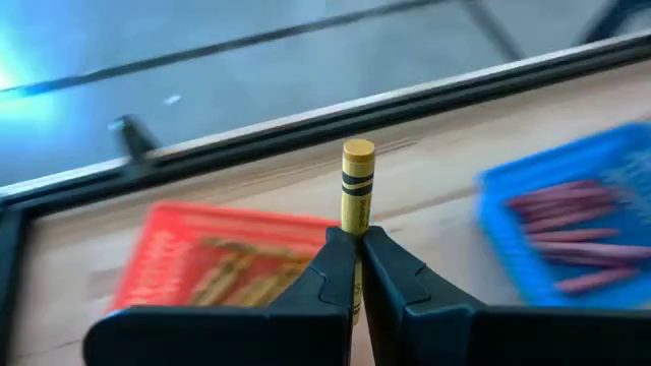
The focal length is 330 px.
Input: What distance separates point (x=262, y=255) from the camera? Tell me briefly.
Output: The depth is 27.0 centimetres.
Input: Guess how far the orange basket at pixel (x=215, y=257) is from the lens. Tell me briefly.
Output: Somewhere near 27.5 centimetres.
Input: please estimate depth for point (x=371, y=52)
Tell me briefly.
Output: Looks like 163.7 centimetres.
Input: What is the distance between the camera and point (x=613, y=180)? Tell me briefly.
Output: 28.7 centimetres or so.
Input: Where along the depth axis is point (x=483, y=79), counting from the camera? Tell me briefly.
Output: I'd estimate 34.4 centimetres.
